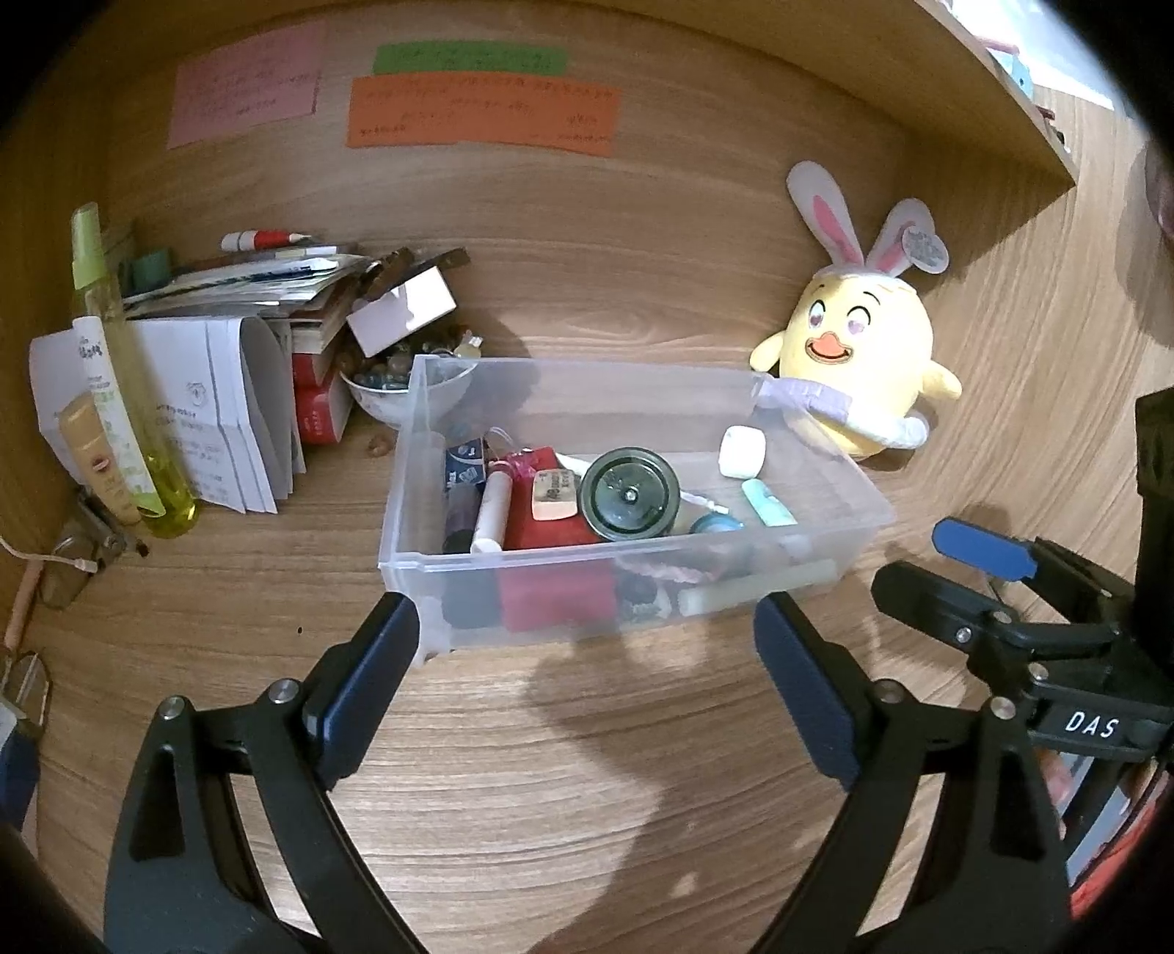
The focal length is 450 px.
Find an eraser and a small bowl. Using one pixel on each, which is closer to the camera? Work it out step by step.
Eraser: at (743, 445), depth ≈ 31.4 cm
Small bowl: at (385, 405), depth ≈ 28.3 cm
Depths: 28.3 < 31.4
Closer to the camera: small bowl
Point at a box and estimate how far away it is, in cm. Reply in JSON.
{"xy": [580, 409], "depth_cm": 30.8}
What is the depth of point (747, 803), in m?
0.15
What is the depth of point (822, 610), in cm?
24.7
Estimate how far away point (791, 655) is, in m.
0.08
